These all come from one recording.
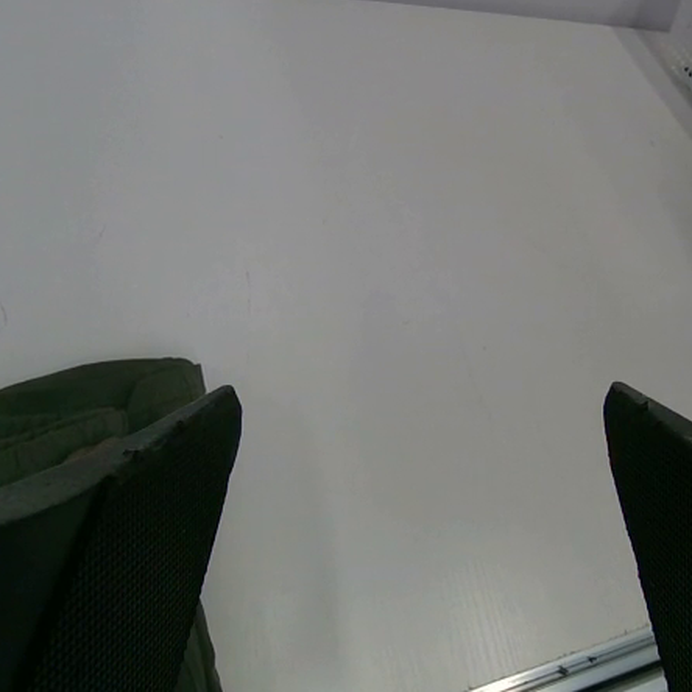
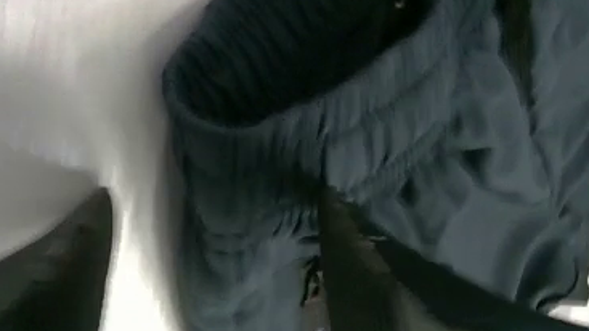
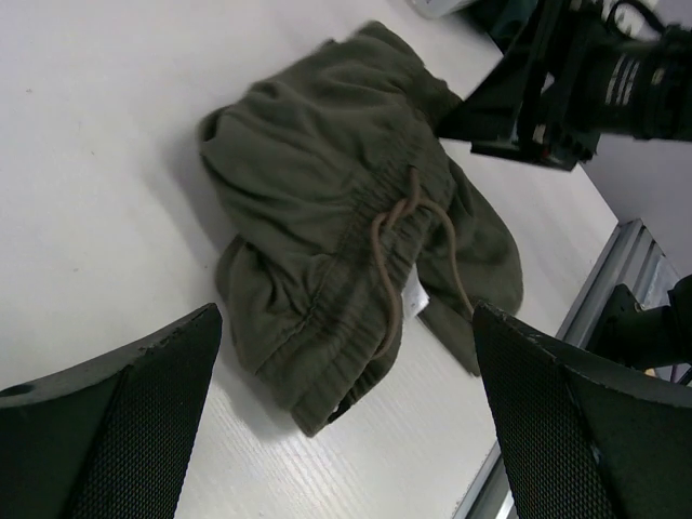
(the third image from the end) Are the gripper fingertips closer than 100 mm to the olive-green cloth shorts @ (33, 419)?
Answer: no
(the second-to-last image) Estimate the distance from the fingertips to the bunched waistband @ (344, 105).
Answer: 39 mm
